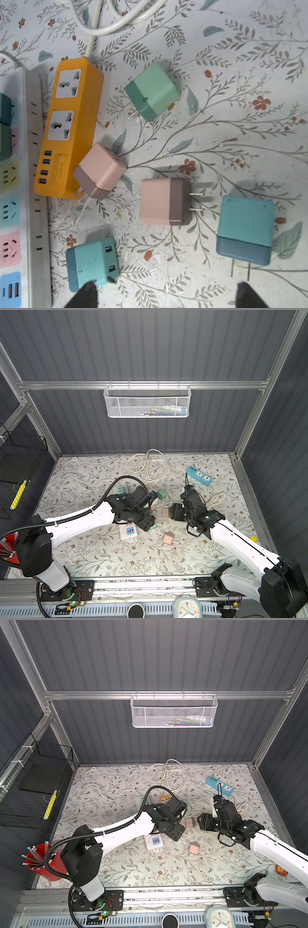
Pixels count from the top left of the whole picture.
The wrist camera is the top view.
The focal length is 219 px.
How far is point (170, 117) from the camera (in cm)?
24.5
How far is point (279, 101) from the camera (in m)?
0.21
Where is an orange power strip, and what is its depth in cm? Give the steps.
Pixel: (68, 128)
Edges: (56, 197), (82, 58)
Span in pixels = √((82 - 56)² + (197 - 58)²) = 141 px
Actual span ≈ 15.7 cm
Distance = focal length · actual span / span in pixels = 219 · 15.7 / 141 = 24.4 cm
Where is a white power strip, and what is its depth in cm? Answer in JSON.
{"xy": [14, 195], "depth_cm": 26.8}
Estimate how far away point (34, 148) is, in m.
0.29
